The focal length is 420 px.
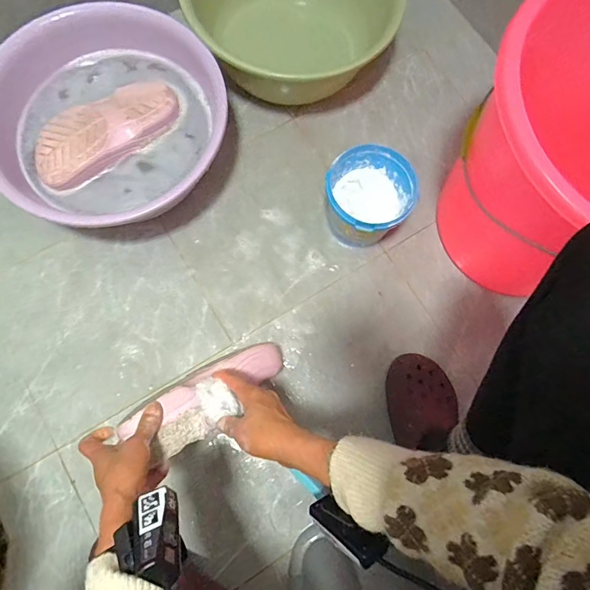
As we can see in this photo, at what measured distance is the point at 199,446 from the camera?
61.5 cm

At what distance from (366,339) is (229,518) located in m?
0.335

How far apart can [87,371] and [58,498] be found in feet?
0.590

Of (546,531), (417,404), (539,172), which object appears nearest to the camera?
(546,531)

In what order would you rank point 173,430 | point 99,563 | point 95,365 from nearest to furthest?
1. point 99,563
2. point 173,430
3. point 95,365

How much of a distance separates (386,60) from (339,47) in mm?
94

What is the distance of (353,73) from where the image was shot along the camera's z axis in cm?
75.7

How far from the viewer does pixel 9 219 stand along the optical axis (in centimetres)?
69.0

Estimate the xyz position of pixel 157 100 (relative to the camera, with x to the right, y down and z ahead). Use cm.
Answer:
(-21.1, -30.0, 63.3)

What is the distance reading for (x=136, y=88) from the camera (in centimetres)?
63.7

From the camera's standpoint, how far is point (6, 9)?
631 mm

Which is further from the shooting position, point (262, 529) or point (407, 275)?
point (407, 275)

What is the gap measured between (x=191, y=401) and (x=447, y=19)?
2.772ft

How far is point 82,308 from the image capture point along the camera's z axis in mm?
666

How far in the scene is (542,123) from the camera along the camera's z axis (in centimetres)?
70.6

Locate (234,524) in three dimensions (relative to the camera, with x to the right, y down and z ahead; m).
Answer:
(-0.088, 0.333, 0.606)

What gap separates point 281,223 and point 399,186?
0.665 feet

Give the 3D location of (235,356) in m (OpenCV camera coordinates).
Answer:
(-0.081, 0.083, 0.565)

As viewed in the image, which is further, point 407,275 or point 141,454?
point 407,275

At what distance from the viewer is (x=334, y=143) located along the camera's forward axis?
2.458ft

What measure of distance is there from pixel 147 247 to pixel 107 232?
73 mm

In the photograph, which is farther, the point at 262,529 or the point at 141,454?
the point at 262,529

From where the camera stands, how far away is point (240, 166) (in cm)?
72.4
